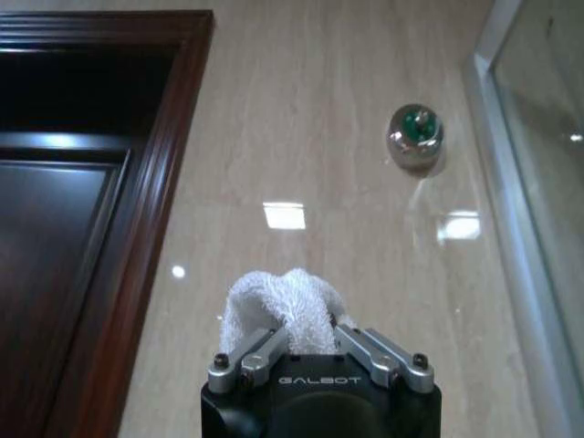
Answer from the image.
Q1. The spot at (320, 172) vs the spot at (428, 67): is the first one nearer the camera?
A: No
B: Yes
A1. B

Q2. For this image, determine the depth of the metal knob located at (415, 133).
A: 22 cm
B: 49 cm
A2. B

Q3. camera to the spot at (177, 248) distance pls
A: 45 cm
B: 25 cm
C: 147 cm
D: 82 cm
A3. A

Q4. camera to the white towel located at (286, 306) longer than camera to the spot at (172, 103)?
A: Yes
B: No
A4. B

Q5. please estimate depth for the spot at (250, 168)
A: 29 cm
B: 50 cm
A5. B

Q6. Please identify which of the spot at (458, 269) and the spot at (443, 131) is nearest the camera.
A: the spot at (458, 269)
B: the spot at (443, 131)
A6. A

